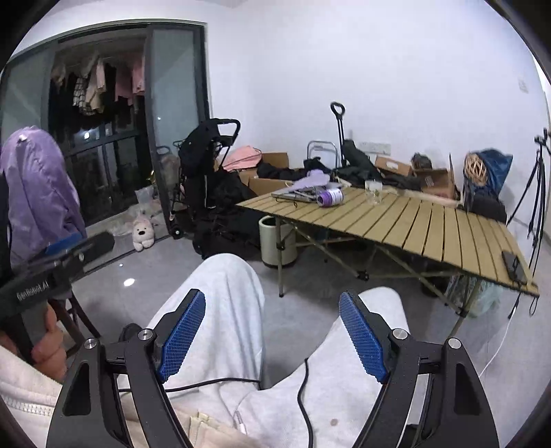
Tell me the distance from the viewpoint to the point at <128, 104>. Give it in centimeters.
205.4
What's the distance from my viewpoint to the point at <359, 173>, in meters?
1.123
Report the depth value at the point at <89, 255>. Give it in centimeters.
11.8
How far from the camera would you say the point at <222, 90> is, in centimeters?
178.7
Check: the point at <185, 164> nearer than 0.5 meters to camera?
no
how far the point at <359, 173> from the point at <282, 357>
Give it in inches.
40.6
